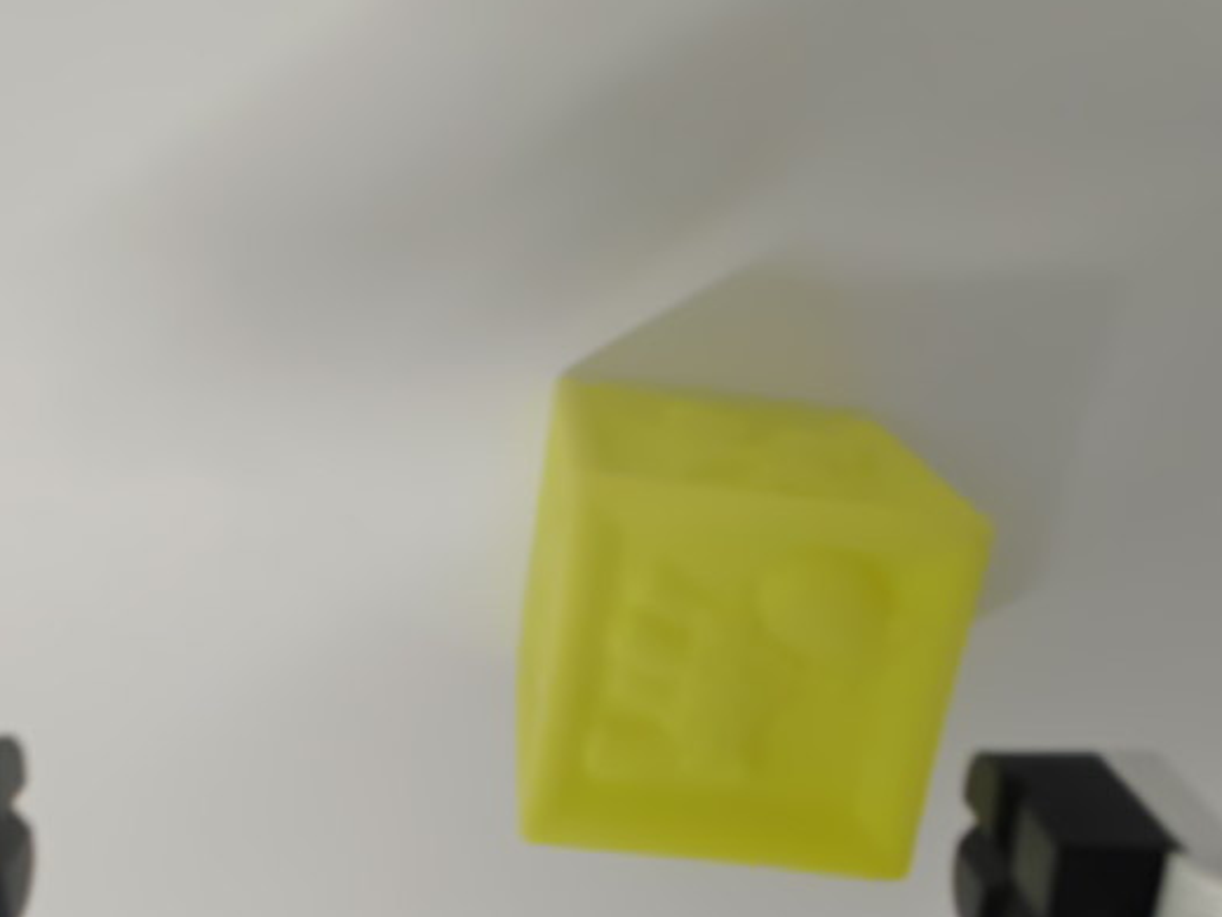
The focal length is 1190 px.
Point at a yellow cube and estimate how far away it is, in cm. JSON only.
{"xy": [755, 581], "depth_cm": 15.1}
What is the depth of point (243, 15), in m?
0.178
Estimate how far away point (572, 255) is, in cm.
18.9
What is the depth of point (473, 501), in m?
0.201
